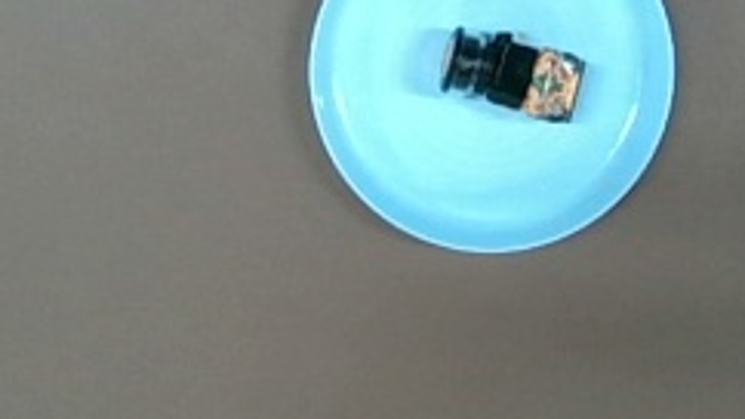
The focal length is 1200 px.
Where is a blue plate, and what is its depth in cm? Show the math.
Position in the image: (460, 170)
Opposite edges: (309, 70), (672, 70)
Size in pixels = 672 − 309 = 363 px
True size ≈ 18.7 cm
Distance = focal length × true size / size in pixels = 1200 × 18.7 / 363 = 61.8 cm
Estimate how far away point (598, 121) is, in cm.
62.2
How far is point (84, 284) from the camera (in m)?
0.625
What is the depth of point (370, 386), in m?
0.634
